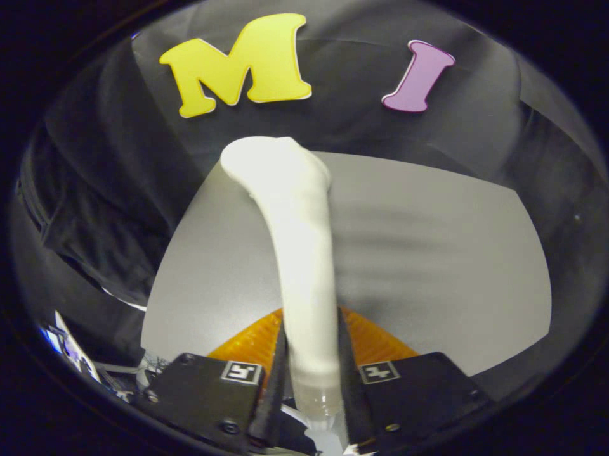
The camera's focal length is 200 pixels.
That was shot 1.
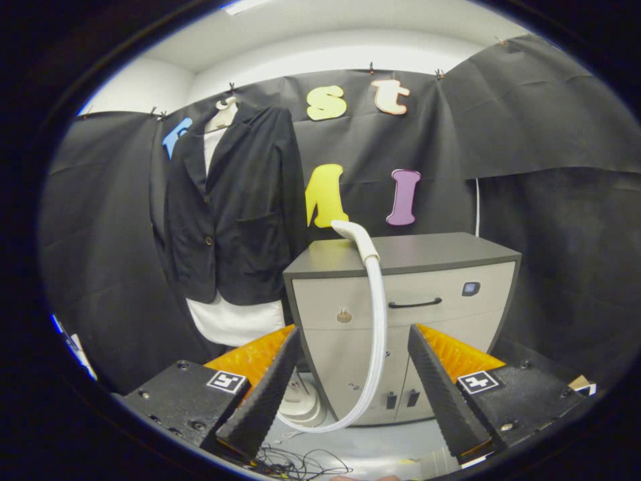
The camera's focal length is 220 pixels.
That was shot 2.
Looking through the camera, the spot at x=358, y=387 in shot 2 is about 49.0 cm away.
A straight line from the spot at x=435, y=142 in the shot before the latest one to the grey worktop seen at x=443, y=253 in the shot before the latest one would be 60.9 cm long.
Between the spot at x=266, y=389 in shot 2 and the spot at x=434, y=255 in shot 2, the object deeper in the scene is the spot at x=434, y=255 in shot 2.
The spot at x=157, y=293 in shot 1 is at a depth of 16.9 cm.
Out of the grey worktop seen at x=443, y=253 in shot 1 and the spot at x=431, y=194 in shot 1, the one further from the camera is the spot at x=431, y=194 in shot 1.
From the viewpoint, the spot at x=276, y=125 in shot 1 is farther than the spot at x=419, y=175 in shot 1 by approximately 28.6 cm.
